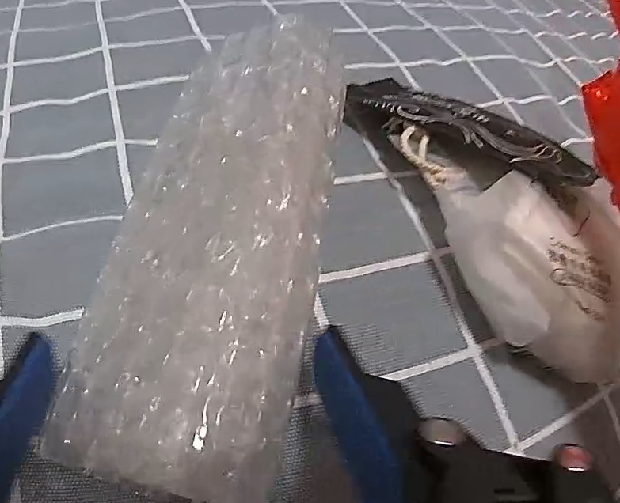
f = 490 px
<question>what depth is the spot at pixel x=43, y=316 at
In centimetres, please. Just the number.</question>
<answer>13.0</answer>
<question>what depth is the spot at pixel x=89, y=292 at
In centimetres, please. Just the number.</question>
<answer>13.8</answer>
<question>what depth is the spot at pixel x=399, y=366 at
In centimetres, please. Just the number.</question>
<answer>14.8</answer>
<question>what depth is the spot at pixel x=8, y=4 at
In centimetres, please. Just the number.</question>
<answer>23.1</answer>
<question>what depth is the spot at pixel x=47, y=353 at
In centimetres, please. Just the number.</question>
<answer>9.7</answer>
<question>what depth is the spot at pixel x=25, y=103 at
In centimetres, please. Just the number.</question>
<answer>18.0</answer>
